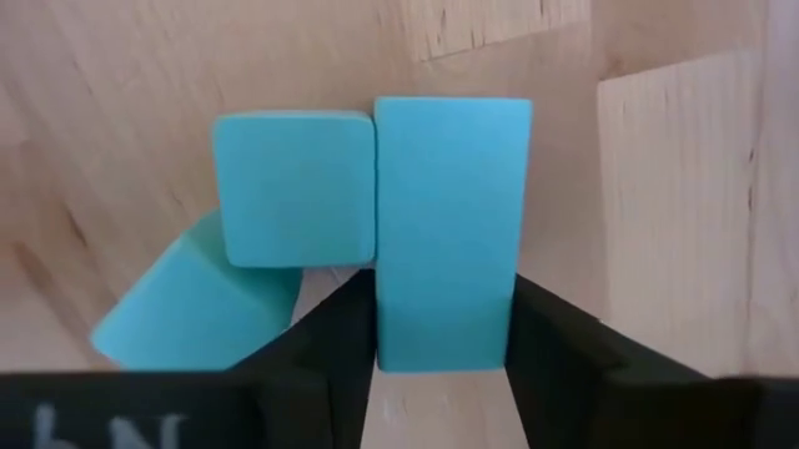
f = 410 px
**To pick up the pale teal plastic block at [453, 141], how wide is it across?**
The pale teal plastic block at [453, 141] measures 1.2in across.

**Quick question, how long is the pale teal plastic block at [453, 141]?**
The estimated length of the pale teal plastic block at [453, 141] is 2.3in.

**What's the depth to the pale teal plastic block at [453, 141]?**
The distance from the camera to the pale teal plastic block at [453, 141] comes out to 3.1in.

